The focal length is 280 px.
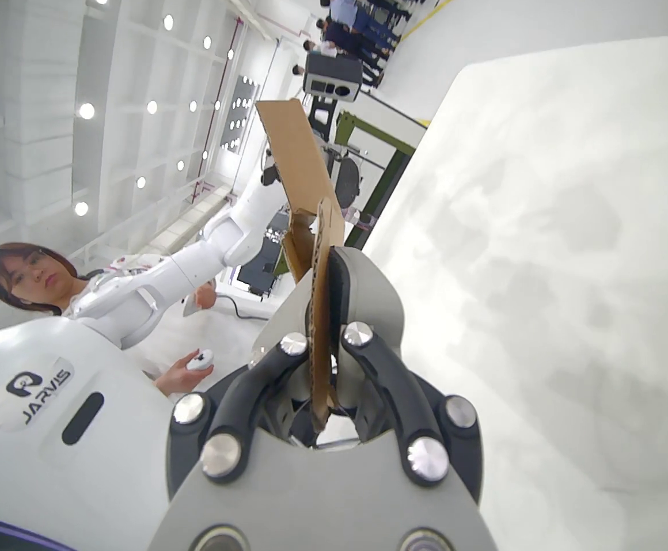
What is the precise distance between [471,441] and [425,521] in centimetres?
2.3

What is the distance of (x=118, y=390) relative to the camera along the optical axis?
378 mm

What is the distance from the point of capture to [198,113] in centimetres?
581.6

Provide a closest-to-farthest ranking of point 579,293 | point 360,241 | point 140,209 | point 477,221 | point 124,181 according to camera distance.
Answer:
1. point 579,293
2. point 477,221
3. point 360,241
4. point 124,181
5. point 140,209

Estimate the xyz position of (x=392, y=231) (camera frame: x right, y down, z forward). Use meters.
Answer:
(0.130, -0.102, 0.609)

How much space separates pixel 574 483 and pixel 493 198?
30.1 cm

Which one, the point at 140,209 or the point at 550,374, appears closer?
the point at 550,374

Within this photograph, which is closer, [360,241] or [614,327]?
[614,327]

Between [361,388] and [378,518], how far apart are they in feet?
0.12

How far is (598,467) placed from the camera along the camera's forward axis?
16.6 cm

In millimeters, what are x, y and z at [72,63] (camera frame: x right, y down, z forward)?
(-3617, -2907, 3271)

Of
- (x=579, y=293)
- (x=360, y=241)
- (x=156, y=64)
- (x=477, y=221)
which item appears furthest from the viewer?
(x=156, y=64)

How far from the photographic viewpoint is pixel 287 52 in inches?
215.73

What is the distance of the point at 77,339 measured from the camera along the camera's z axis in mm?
385

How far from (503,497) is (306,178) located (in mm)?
301

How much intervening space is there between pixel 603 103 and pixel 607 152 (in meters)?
0.06

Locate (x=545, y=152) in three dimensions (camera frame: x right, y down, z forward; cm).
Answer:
(23.7, -13.8, 28.2)

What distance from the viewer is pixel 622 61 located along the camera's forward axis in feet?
0.70

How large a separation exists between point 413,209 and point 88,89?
5.57m

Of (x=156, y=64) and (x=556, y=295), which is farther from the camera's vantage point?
(x=156, y=64)

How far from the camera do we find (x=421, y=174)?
55.3 centimetres

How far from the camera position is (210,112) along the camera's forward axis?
237.97 inches

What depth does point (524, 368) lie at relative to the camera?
0.796 ft
